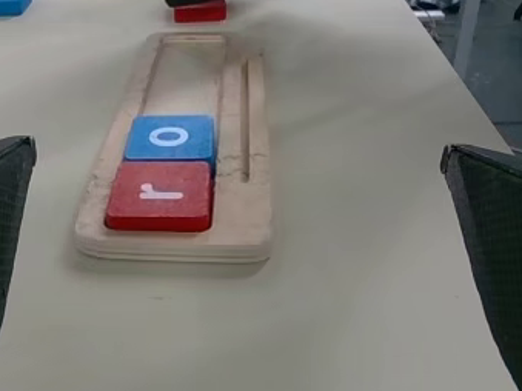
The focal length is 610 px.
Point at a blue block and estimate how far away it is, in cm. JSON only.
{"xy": [8, 0], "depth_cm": 35.8}
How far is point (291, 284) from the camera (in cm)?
16.5
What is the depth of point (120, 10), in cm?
35.8
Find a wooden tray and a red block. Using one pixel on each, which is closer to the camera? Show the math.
Wooden tray: pixel (190, 73), depth ≈ 27.1 cm
Red block: pixel (156, 196), depth ≈ 18.3 cm
Compare the depths: 18.3 < 27.1
Closer: red block
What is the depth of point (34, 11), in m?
0.364
